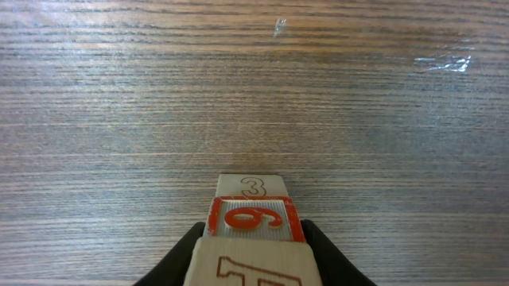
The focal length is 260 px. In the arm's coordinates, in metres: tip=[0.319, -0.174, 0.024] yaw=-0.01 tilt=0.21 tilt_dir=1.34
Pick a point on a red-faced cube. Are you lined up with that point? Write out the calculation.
Red-faced cube: pixel (255, 218)
Where the gripper would land: (249, 192)
Offset right in the picture ≈ 0.001 m
Offset up in the picture ≈ 0.014 m (measured parallel to the ground, though from here the point appears below the landing spot)
Picture right, in the arm's axes = (cos(yaw), sin(yaw)) = (cos(-0.01), sin(-0.01)) = (1.000, -0.010)
Picture up, in the arm's axes = (-sin(yaw), cos(yaw)) = (0.010, 1.000)
Move = offset right × picture right + offset up × picture up = 0.001 × (1.000, -0.010) + 0.014 × (0.010, 1.000) = (0.001, 0.014) m
New position = tip + move = (0.319, -0.174) + (0.001, 0.014) = (0.320, -0.160) m
Length of the move = √(0.001² + 0.014²) = 0.014 m
Lined up (within 0.02 m)? 0.014 < 0.02, so yes
